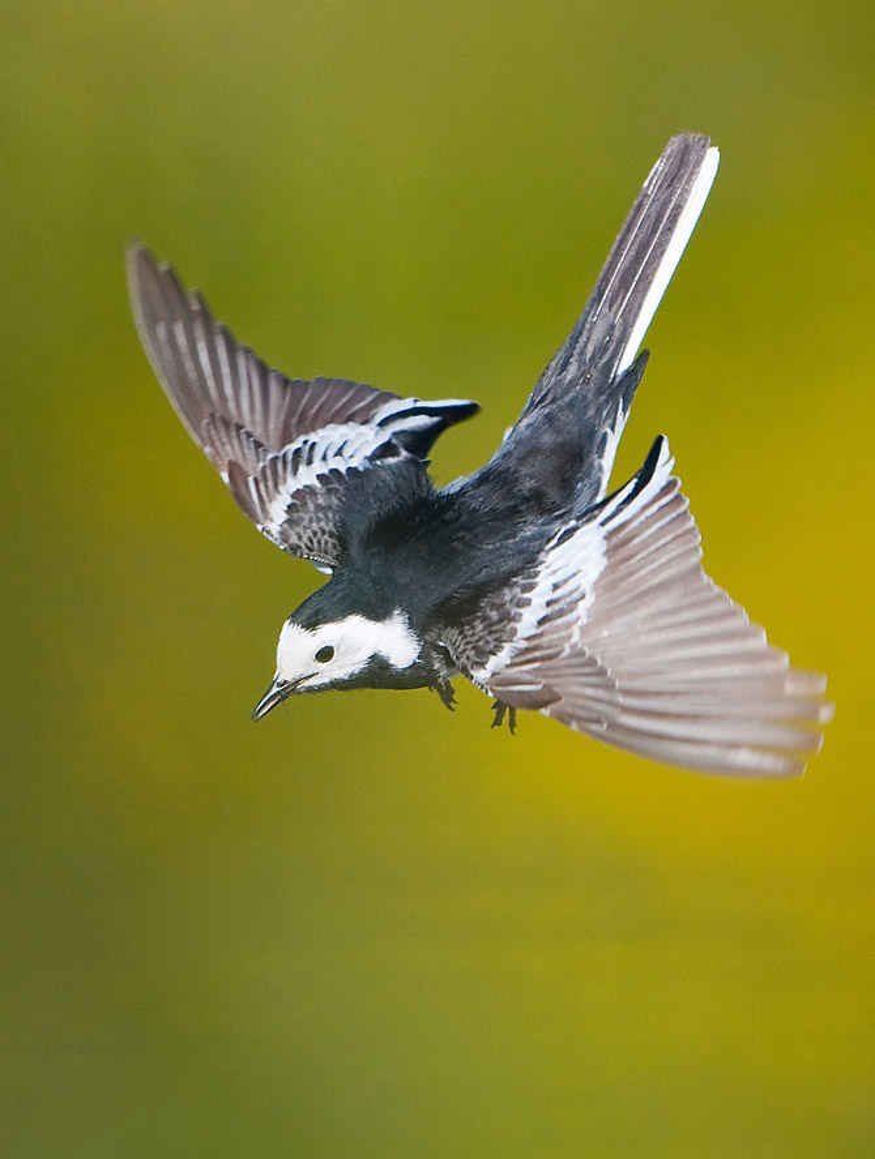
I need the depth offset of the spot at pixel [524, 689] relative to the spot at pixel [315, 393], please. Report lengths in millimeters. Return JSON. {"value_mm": -109}
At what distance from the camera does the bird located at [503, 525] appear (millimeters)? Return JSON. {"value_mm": 442}
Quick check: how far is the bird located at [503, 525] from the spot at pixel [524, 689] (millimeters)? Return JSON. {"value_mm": 46}
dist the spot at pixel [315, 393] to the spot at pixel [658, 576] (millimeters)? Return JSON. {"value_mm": 141}
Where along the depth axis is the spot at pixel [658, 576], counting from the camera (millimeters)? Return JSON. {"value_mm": 407}
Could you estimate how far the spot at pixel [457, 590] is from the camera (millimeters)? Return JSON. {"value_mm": 430}
